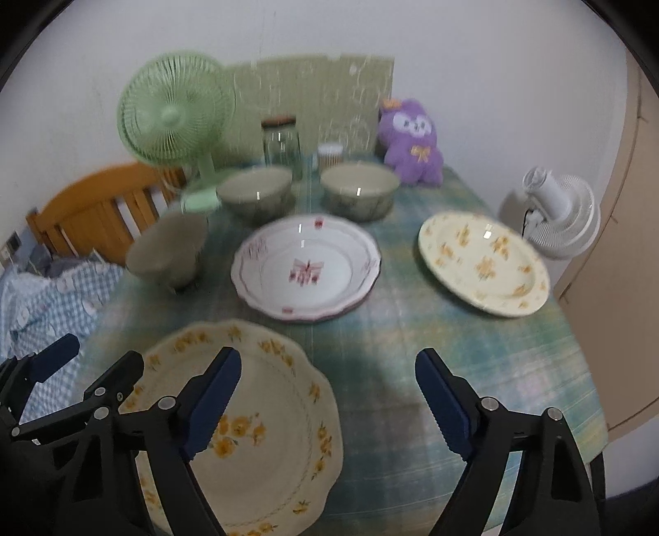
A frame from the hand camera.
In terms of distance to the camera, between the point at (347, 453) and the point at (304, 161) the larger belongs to the point at (304, 161).
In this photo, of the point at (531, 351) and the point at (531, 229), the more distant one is the point at (531, 229).
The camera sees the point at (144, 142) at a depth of 291 mm.
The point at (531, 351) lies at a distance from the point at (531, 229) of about 542 mm.
